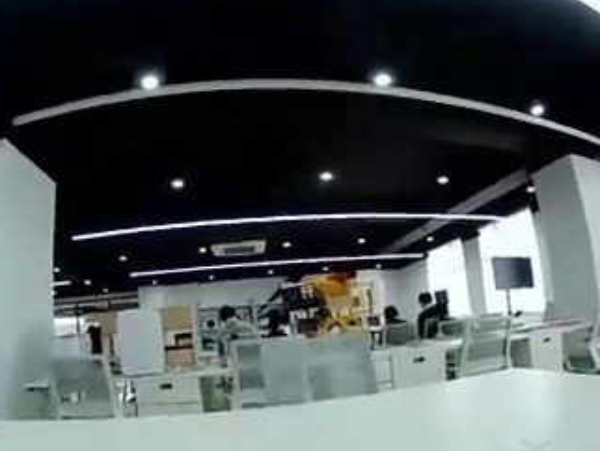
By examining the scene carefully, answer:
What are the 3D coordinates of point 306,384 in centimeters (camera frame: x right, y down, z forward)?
(2.7, 59.8, 140.2)

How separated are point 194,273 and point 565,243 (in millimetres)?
4742

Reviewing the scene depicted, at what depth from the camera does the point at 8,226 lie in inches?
88.71

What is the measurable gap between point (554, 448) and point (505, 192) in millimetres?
5357

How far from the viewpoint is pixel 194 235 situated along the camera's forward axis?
516.1cm

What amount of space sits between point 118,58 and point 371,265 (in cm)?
434.2

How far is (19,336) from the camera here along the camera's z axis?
218.9cm

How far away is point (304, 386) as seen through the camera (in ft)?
4.584

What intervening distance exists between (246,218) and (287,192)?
0.643 m

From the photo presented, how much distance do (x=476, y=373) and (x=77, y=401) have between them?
2626mm

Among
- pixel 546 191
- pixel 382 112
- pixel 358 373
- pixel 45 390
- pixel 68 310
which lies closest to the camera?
pixel 358 373

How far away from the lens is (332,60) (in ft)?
9.178

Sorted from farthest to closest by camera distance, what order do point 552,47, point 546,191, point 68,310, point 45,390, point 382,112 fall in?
1. point 68,310
2. point 546,191
3. point 382,112
4. point 552,47
5. point 45,390

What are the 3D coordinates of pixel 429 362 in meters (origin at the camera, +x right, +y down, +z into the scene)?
(0.844, 0.847, 2.323)

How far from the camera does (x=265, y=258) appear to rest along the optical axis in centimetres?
534.9

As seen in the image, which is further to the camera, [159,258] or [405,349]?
[159,258]

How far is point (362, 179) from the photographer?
4826mm

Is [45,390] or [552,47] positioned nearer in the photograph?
[45,390]

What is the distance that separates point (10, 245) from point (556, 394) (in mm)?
3068

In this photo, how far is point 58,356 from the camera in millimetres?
1979

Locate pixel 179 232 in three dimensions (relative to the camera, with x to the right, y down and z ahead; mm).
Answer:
(-1580, 49, 5064)

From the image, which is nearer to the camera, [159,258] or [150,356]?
[150,356]

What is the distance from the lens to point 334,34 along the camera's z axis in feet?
8.301
